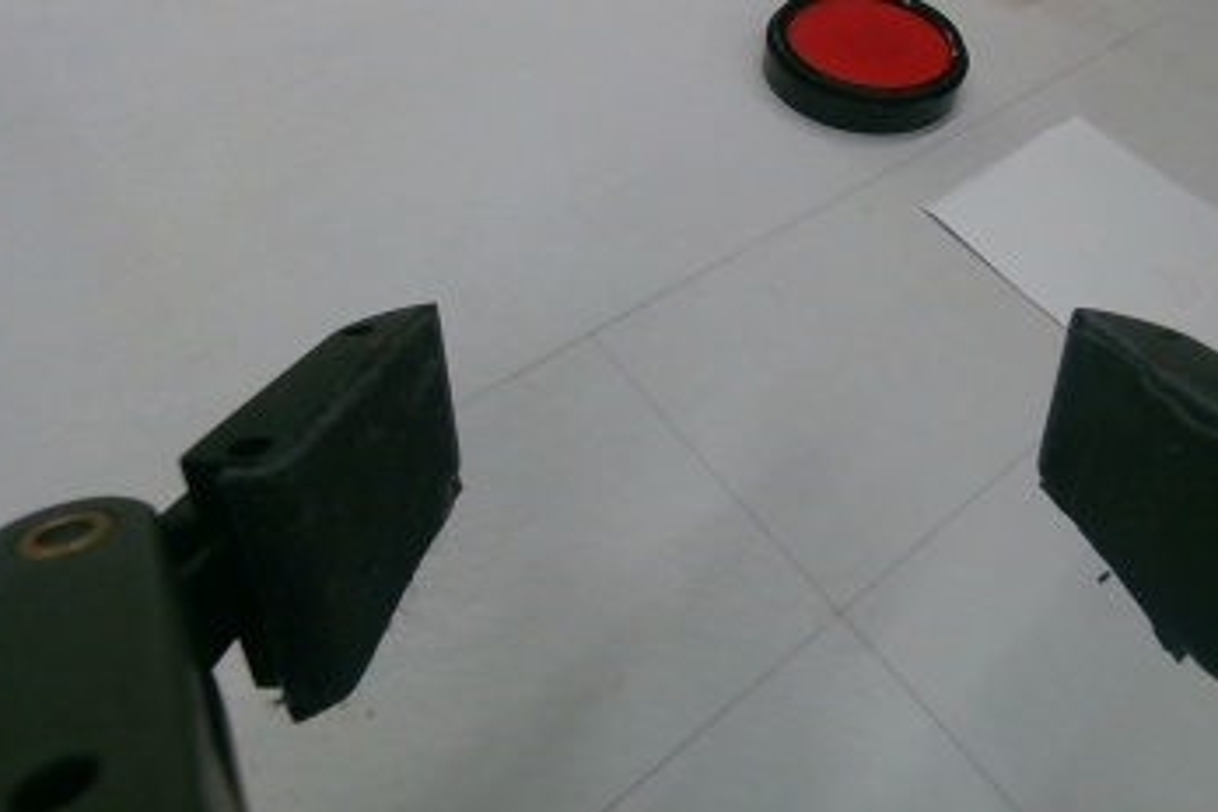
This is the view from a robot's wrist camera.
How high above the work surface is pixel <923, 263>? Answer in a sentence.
Pixel <923, 263> is 0.0cm above the work surface.

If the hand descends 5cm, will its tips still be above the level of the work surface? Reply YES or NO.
YES

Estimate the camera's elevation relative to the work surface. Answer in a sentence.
The camera is 15.4cm above the work surface.

